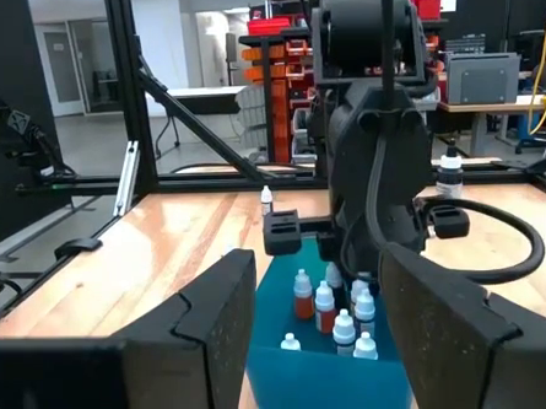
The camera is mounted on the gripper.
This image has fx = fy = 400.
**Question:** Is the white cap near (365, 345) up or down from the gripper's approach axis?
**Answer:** Go down.

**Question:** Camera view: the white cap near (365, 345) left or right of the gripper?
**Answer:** Right for the white cap near (365, 345).

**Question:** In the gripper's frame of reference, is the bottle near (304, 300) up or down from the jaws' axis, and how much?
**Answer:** You'd move 18.3 cm down.

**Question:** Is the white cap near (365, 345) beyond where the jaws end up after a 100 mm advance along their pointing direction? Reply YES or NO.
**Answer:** YES

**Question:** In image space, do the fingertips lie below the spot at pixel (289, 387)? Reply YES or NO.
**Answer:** NO.

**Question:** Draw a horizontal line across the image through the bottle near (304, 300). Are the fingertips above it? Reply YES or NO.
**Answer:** YES.

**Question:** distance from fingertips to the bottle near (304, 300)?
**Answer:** About 29.5 cm from the bottle near (304, 300).

